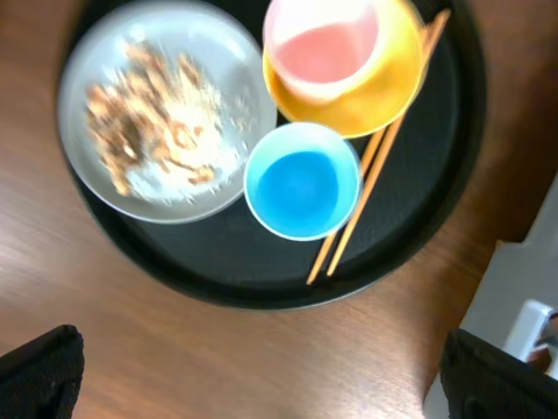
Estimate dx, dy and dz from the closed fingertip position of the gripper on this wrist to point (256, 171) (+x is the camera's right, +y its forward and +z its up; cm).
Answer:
(-1.1, 16.4, 6.0)

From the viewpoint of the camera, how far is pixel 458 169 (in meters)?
0.324

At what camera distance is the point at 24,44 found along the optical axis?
0.346 m

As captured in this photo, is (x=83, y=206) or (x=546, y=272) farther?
(x=83, y=206)

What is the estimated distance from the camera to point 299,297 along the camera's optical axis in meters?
0.330

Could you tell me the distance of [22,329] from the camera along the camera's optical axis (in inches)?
13.71

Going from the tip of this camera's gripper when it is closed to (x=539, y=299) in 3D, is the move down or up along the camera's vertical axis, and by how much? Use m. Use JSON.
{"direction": "down", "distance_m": 0.028}

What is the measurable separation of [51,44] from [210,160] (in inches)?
7.59

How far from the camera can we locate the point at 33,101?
346 mm

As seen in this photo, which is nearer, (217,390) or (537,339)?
(537,339)

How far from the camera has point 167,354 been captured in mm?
345

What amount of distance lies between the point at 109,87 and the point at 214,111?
0.099m

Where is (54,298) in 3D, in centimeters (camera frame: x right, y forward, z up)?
(-21.5, 34.7, -8.5)

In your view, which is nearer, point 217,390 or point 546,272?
point 546,272

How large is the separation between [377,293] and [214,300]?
0.144 meters

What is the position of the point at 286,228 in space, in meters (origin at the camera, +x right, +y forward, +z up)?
(0.005, 0.254, -0.013)

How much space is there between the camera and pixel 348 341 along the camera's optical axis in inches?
13.41

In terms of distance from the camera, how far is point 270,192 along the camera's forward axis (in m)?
0.262

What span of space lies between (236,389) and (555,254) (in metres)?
0.277

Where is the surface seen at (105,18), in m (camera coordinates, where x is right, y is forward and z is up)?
(-0.157, 0.330, 0.173)

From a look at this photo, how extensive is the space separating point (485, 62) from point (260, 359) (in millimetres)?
318

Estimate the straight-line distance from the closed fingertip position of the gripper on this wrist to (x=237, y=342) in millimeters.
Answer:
265

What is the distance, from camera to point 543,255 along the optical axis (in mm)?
283

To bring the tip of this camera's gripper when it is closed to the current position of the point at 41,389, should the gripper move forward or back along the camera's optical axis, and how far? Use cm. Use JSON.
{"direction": "back", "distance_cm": 1.9}

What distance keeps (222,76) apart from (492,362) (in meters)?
0.311
